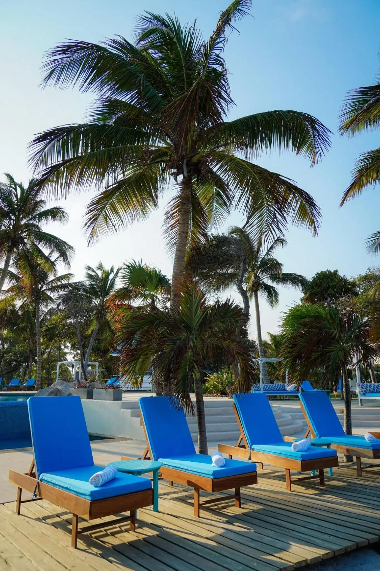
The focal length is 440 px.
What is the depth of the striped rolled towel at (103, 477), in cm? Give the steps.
Endpoints: (89, 484), (117, 468)
Real span ≈ 24.4 cm
Span in pixels = √((117 - 89)² + (484 - 468)²) = 32 px
Depth = focal length · real span / span in pixels = 440 · 24.4 / 32 = 335.5 cm
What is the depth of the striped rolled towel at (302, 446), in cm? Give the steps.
Endpoints: (291, 449), (310, 442)
Real span ≈ 23.0 cm
Span in pixels = √((310 - 291)² + (449 - 442)²) = 20 px
Depth = focal length · real span / span in pixels = 440 · 23.0 / 20 = 506.0 cm
